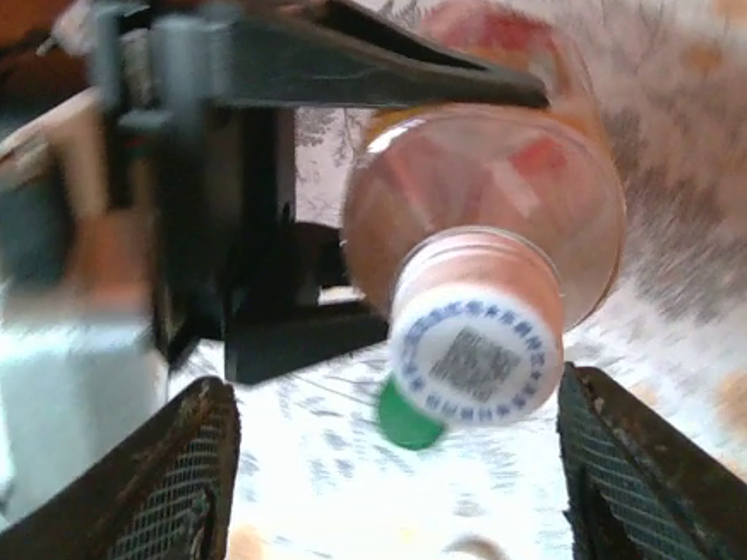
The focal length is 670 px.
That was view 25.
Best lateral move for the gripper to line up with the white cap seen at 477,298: right.
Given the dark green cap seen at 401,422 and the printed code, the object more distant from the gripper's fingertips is the dark green cap.
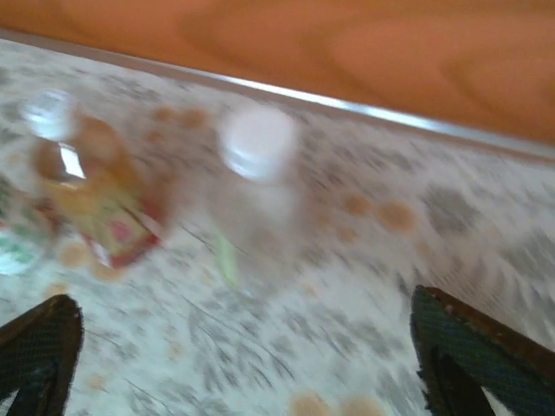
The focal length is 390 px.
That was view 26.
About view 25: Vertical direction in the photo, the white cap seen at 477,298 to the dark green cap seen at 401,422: down.
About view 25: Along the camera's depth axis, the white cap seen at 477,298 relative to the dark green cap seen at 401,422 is closer.
